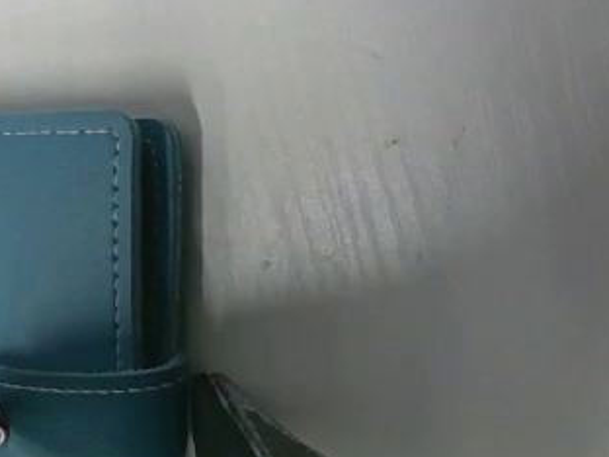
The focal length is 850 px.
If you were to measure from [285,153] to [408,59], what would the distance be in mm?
23

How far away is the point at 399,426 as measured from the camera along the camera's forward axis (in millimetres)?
138

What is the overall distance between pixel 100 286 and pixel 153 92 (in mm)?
36

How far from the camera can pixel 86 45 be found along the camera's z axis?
0.154 m

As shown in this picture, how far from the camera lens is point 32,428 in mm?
142

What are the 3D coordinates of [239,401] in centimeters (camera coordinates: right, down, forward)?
(-1.0, 2.6, 12.6)

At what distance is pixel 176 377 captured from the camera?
14.0 centimetres

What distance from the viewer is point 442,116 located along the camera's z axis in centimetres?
13.1

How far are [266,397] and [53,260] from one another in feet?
0.145

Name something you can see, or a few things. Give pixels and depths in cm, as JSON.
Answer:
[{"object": "teal card holder", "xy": [8, 272], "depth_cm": 14.7}]

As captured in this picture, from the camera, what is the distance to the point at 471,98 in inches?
5.10

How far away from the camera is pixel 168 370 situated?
0.454ft

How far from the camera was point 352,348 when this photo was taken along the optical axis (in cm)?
14.0

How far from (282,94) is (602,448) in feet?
0.228

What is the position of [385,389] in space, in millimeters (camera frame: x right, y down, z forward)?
(12, 26, 139)
